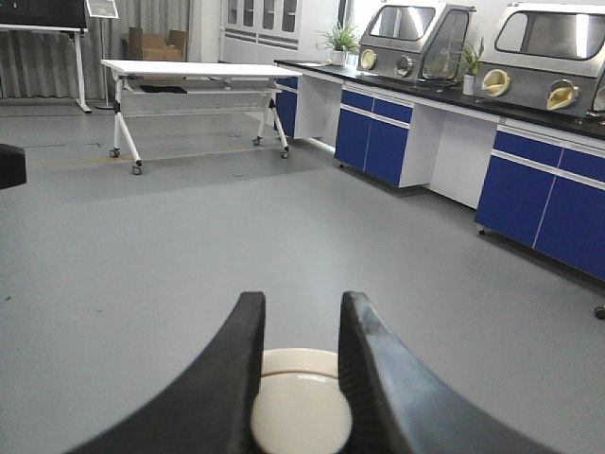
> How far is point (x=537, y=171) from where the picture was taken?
2.500 meters
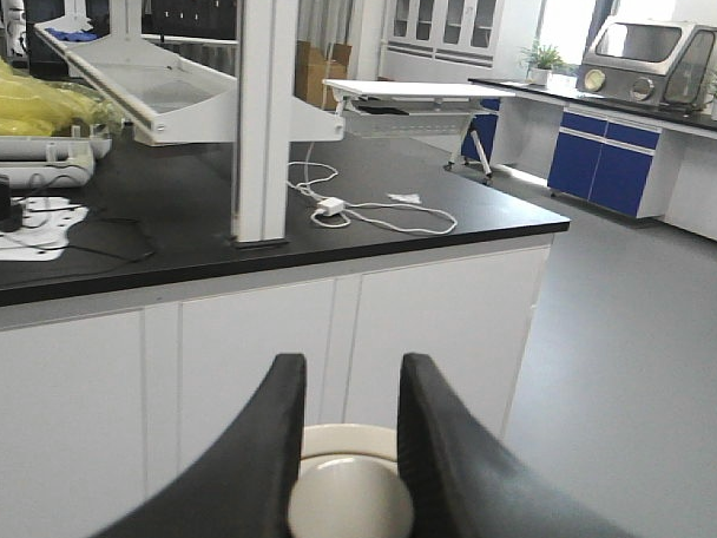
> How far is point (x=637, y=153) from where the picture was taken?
3.948 meters
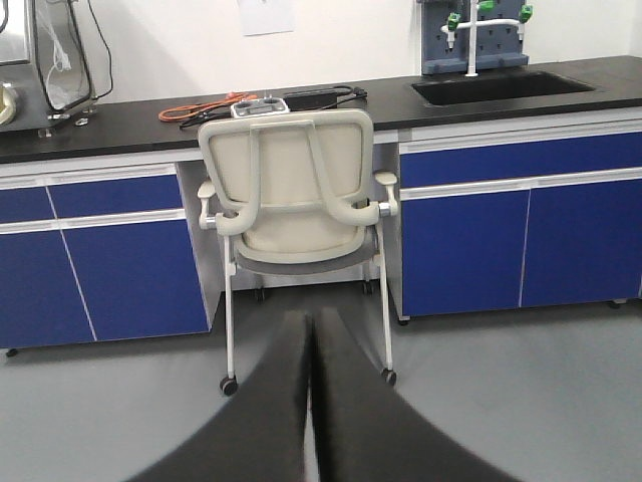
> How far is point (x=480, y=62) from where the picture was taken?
1.923 meters
